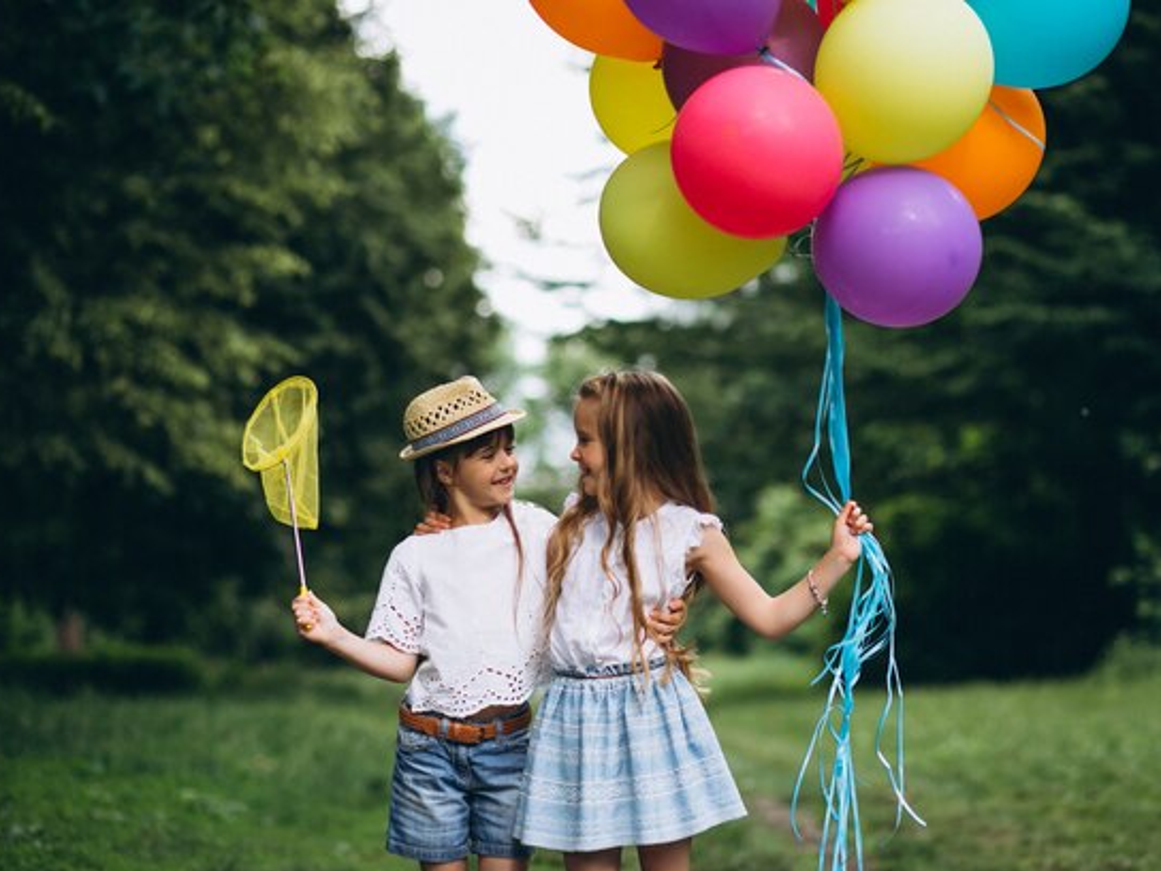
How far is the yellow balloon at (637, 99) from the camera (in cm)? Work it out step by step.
Edges: (628, 60), (628, 154)
Physical size ≈ 29.4 cm
Size in pixels = 154 - 60 = 94 px
Focal length ≈ 1510 px
Distance from the camera = focal length * physical size / size in pixels = 1510 * 29.4 / 94 = 472.3 cm
